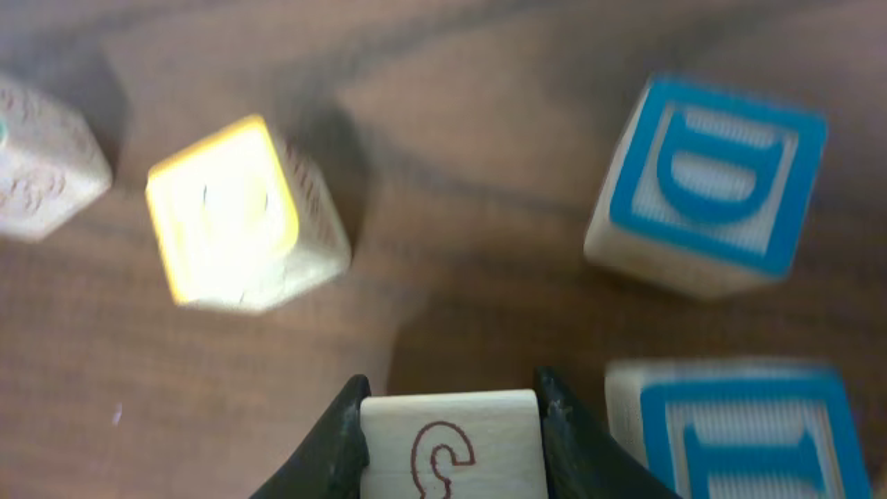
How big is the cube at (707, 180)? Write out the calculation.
Actual size ≈ 4.0 cm
Edge pixels: (677, 290), (731, 94)
Size in pixels = sqrt((731 - 677)^2 + (290 - 94)^2) = 203 px
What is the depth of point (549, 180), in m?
0.11
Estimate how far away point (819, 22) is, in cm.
10.9
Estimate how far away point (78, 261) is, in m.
0.13
